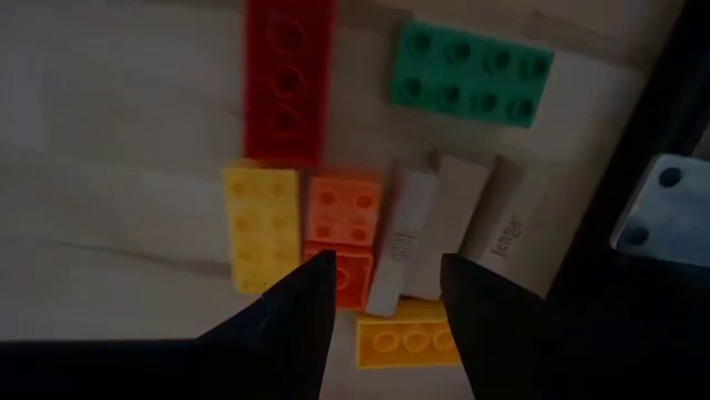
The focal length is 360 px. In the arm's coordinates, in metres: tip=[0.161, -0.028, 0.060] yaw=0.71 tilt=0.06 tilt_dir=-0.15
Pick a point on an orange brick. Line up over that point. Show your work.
Orange brick: at (345, 211)
Spot straight below the gripper: (378, 194)
Error right in the picture ≈ -0.014 m
Error up in the picture ≈ -0.007 m
Picture right, in the arm's axes = (cos(yaw), sin(yaw)) = (cos(0.71), sin(0.71)) = (0.758, 0.652)
Picture up, in the arm's axes = (-sin(yaw), cos(yaw)) = (-0.652, 0.758)
Move = error right × picture right + error up × picture up = -0.014 × (0.758, 0.652) + (-0.007) × (-0.652, 0.758) = (-0.006, -0.014) m
Target = tip + move = (0.161, -0.028) + (-0.006, -0.014) = (0.155, -0.042) m
Distance to move = √((-0.006)² + (-0.014)²) = 0.015 m
Lined up to begin with (within 0.02 m)? 0.015 < 0.02, so yes
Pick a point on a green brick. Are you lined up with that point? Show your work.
Green brick: at (472, 71)
Spot straight below the gripper: (378, 194)
Error right in the picture ≈ 0.037 m
Error up in the picture ≈ 0.052 m
Picture right, in the arm's axes = (cos(yaw), sin(yaw)) = (cos(0.71), sin(0.71)) = (0.758, 0.652)
Picture up, in the arm's axes = (-sin(yaw), cos(yaw)) = (-0.652, 0.758)
Move = error right × picture right + error up × picture up = 0.037 × (0.758, 0.652) + 0.052 × (-0.652, 0.758) = (-0.006, 0.064) m
Target = tip + move = (0.161, -0.028) + (-0.006, 0.064) = (0.155, 0.036) m
Distance to move = √((-0.006)² + 0.064²) = 0.064 m
Lined up (within 0.02 m)? 0.064 ≥ 0.02, so no
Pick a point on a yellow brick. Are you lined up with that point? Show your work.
Yellow brick: at (261, 223)
Spot straight below the gripper: (378, 194)
Error right in the picture ≈ -0.052 m
Error up in the picture ≈ -0.012 m
Picture right, in the arm's axes = (cos(yaw), sin(yaw)) = (cos(0.71), sin(0.71)) = (0.758, 0.652)
Picture up, in the arm's axes = (-sin(yaw), cos(yaw)) = (-0.652, 0.758)
Move = error right × picture right + error up × picture up = -0.052 × (0.758, 0.652) + (-0.012) × (-0.652, 0.758) = (-0.032, -0.043) m
Target = tip + move = (0.161, -0.028) + (-0.032, -0.043) = (0.129, -0.071) m
Distance to move = √((-0.032)² + (-0.043)²) = 0.054 m
Lined up (within 0.02 m)? 0.054 ≥ 0.02, so no
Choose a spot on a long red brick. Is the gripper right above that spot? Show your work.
Long red brick: at (290, 78)
Spot straight below the gripper: (378, 194)
Error right in the picture ≈ -0.036 m
Error up in the picture ≈ 0.049 m
Picture right, in the arm's axes = (cos(yaw), sin(yaw)) = (cos(0.71), sin(0.71)) = (0.758, 0.652)
Picture up, in the arm's axes = (-sin(yaw), cos(yaw)) = (-0.652, 0.758)
Move = error right × picture right + error up × picture up = -0.036 × (0.758, 0.652) + 0.049 × (-0.652, 0.758) = (-0.059, 0.014) m
Target = tip + move = (0.161, -0.028) + (-0.059, 0.014) = (0.102, -0.014) m
Distance to move = √((-0.059)² + 0.014²) = 0.061 m
Lined up (within 0.02 m)? 0.061 ≥ 0.02, so no
